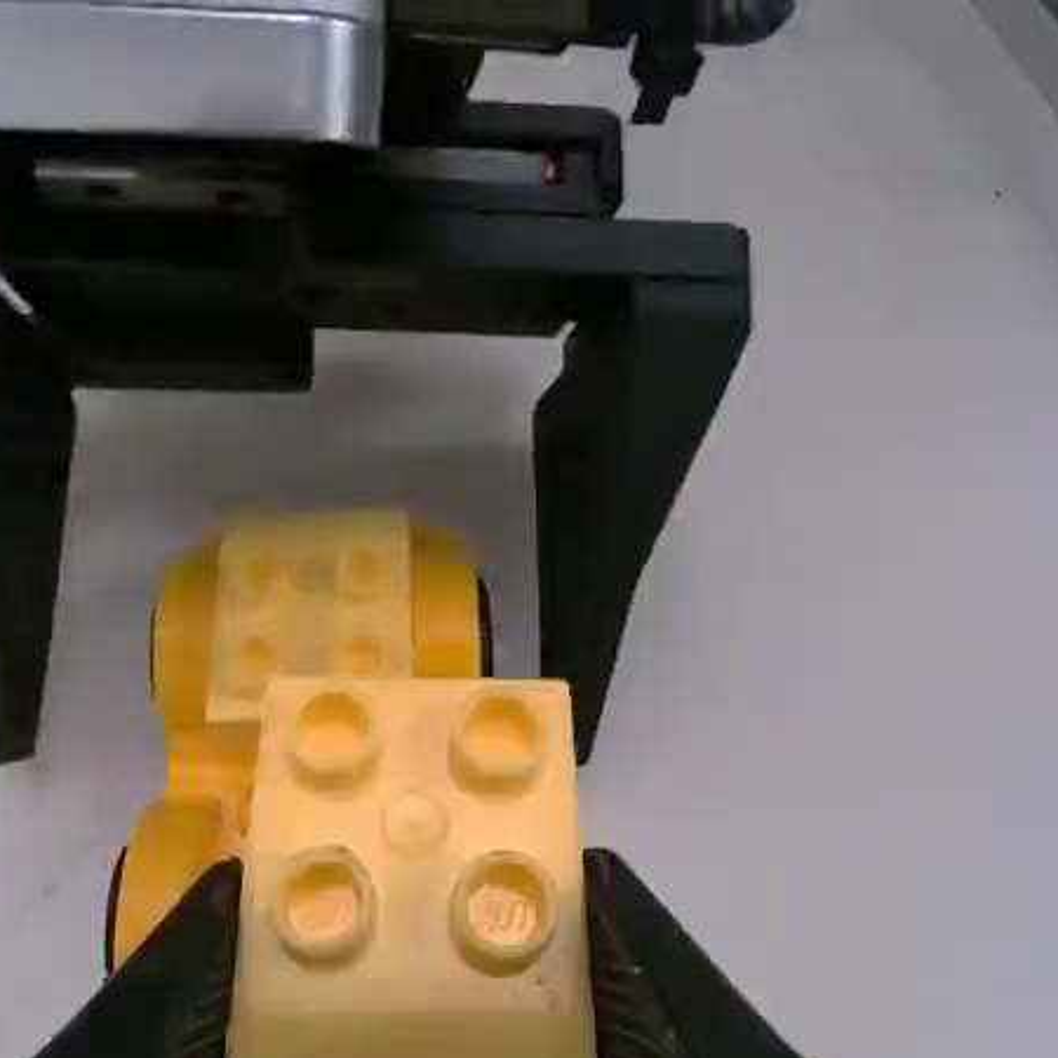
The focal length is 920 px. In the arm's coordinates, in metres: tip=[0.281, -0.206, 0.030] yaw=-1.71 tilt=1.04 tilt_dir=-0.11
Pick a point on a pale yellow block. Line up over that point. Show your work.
Pale yellow block: at (414, 824)
Where the gripper would land: (415, 906)
Gap right in the image ≈ 0.001 m
Gap up in the image ≈ 0.004 m
Image right, in the arm's axes = (cos(yaw), sin(yaw)) = (cos(-1.71), sin(-1.71)) = (-0.139, -0.990)
Image up, in the arm's axes = (-sin(yaw), cos(yaw)) = (0.990, -0.139)
Move = gap right × image right + gap up × image up = 0.001 × (-0.139, -0.990) + 0.004 × (0.990, -0.139) = (0.004, -0.002) m
Goal = tip + move = (0.281, -0.206) + (0.004, -0.002) = (0.285, -0.208) m
Distance to move = √(0.004² + (-0.002)²) = 0.004 m
Lined up before the move (within 0.02 m)? 0.004 < 0.02, so yes
